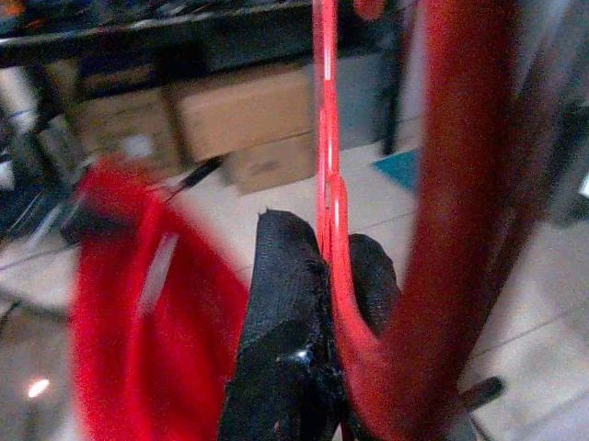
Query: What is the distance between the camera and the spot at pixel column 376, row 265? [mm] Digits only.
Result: 75
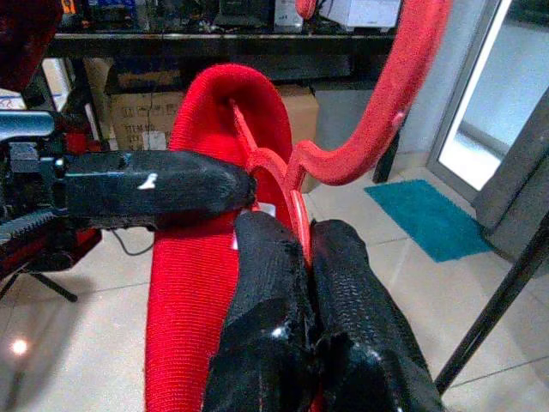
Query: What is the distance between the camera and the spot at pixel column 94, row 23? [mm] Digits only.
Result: 1018
